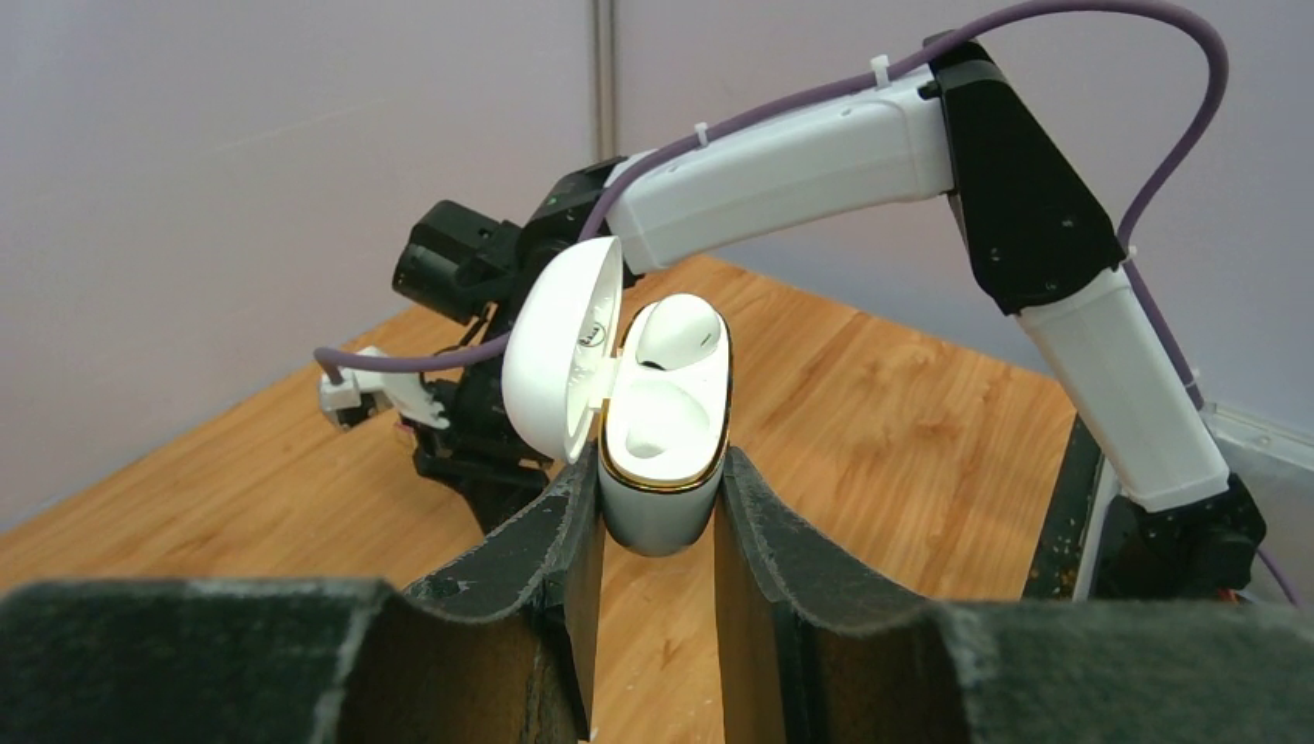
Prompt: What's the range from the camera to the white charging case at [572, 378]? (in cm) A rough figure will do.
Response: 11

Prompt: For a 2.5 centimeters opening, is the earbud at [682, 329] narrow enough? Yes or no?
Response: Yes.

